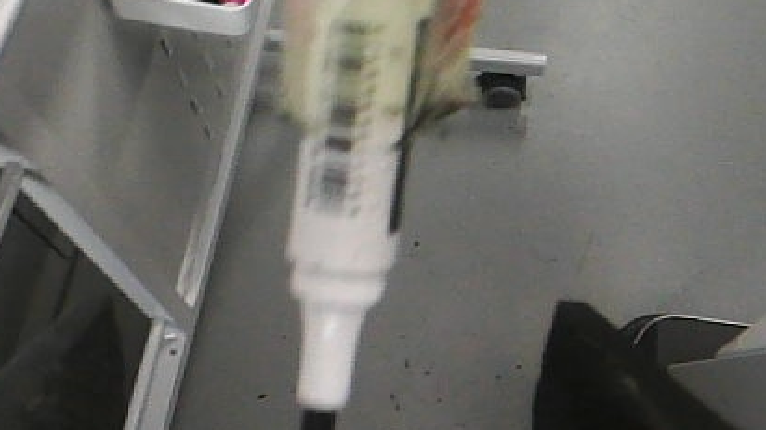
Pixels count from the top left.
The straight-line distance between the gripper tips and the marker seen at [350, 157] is 3 cm.
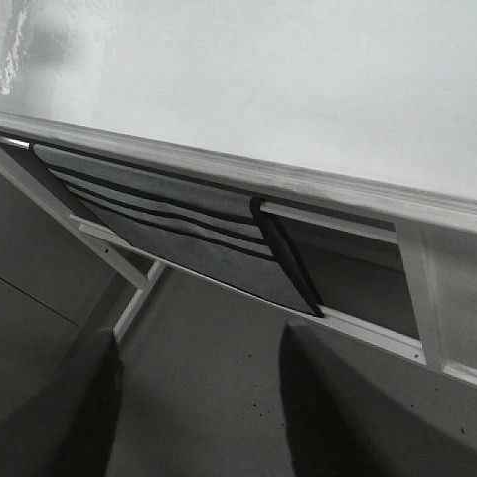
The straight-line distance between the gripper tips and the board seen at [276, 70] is 24 cm.
